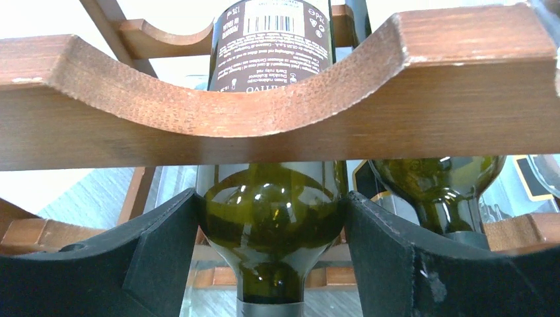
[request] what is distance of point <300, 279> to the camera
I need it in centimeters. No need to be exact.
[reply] approx. 12 centimeters
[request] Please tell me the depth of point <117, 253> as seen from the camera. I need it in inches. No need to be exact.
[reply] approx. 3 inches
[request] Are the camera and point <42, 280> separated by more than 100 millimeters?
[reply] no
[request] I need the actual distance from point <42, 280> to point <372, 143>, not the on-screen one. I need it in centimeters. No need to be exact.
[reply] approx. 8 centimeters
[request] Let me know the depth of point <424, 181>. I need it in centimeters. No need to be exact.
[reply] approx. 15 centimeters
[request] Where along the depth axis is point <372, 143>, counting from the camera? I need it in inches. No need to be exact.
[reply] approx. 3 inches
